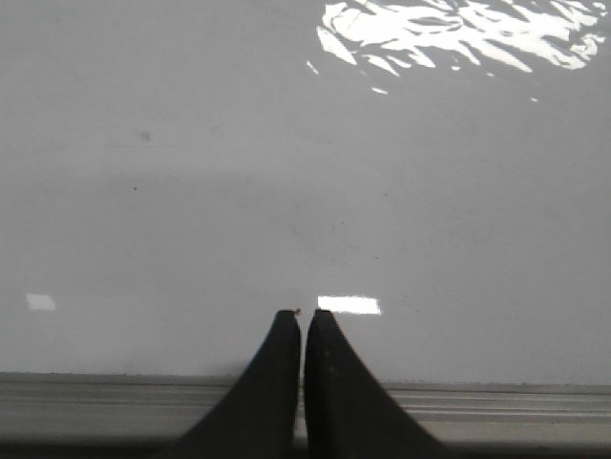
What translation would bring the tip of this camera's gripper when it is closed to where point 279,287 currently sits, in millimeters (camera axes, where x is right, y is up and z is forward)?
(-9, 6, 52)

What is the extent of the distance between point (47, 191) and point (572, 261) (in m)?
0.188

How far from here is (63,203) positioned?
172 mm

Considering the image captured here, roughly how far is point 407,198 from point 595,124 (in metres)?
0.072

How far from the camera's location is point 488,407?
0.159 metres

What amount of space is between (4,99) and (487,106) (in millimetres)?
177

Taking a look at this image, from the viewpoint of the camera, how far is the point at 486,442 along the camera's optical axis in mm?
156

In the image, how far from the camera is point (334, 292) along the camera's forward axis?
0.167m

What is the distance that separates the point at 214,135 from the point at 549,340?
0.138 metres

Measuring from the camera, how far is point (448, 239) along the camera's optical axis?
0.168m

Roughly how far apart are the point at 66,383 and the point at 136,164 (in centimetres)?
7.9

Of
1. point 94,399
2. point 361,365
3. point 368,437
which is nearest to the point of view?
point 368,437

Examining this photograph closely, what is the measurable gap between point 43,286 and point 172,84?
86mm

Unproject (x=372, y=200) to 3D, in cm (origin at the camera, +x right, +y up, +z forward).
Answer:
(2.4, 0.4, 16.9)

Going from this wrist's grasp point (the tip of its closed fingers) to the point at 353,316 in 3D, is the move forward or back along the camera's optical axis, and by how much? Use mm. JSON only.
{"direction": "forward", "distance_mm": 50}

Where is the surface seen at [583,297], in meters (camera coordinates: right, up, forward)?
(0.096, -0.030, 0.165)

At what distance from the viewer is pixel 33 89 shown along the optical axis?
0.573 ft

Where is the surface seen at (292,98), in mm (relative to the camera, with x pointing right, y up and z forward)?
(-5, 41, 173)

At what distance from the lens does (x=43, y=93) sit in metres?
0.175

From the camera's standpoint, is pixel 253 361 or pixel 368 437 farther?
pixel 253 361

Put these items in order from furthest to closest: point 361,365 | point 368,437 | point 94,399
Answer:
point 94,399 → point 361,365 → point 368,437

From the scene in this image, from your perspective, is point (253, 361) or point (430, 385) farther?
point (430, 385)

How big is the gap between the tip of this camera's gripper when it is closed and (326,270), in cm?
5.3

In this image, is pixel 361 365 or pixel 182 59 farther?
pixel 182 59

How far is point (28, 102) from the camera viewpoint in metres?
0.174

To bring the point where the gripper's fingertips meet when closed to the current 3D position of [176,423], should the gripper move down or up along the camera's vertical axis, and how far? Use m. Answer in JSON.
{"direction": "down", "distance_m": 0.038}

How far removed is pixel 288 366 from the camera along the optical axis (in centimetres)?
8.6
